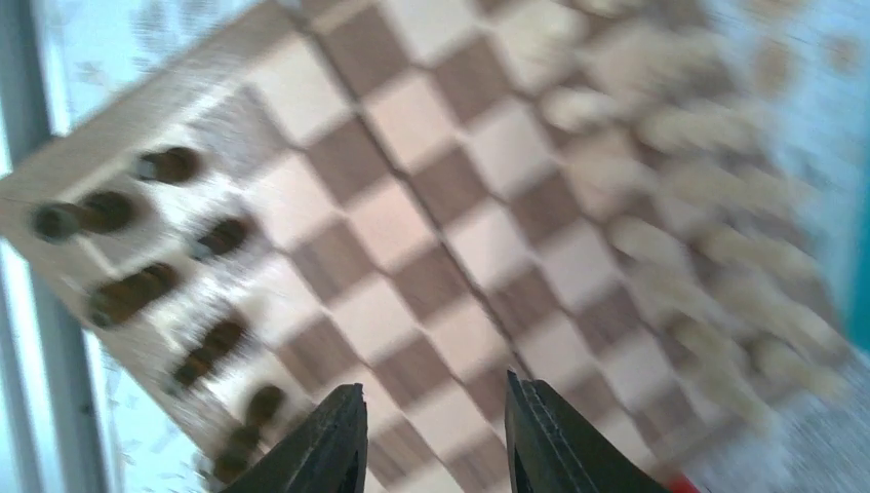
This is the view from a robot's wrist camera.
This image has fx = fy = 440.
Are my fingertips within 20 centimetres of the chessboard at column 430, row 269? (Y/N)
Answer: Y
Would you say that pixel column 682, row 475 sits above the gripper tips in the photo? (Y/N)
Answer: N
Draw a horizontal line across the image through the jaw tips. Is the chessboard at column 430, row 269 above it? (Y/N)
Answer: Y
